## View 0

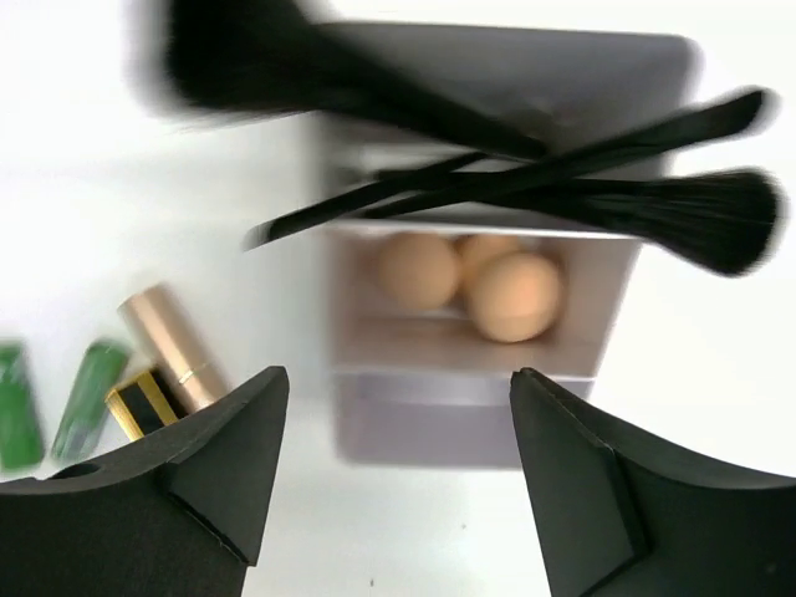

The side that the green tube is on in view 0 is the left.
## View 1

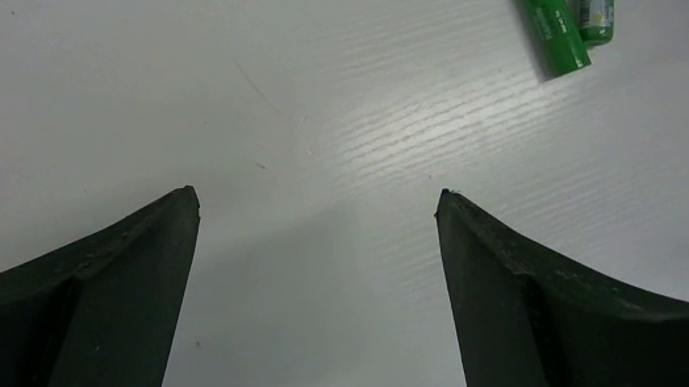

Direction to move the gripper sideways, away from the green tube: left.
